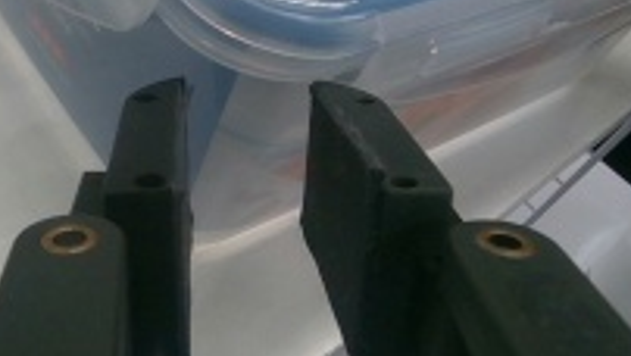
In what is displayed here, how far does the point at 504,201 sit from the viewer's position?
0.646 feet

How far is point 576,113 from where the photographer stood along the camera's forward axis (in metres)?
0.240

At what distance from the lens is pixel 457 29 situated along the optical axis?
126 millimetres

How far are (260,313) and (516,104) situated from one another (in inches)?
4.99

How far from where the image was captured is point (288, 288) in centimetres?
14.3

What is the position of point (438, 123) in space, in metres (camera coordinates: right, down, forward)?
(0.032, -0.015, 0.190)

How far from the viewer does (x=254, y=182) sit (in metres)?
0.137

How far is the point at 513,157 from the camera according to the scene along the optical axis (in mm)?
212

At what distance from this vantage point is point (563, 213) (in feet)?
1.767

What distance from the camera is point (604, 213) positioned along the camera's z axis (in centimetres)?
55.7

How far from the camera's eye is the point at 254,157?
5.10 inches

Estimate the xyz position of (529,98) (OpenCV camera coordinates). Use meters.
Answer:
(0.067, -0.026, 0.230)

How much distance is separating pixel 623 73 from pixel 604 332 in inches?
8.92

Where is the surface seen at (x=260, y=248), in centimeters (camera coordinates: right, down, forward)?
(-1.2, 1.5, 14.9)

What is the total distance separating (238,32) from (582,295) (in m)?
0.053
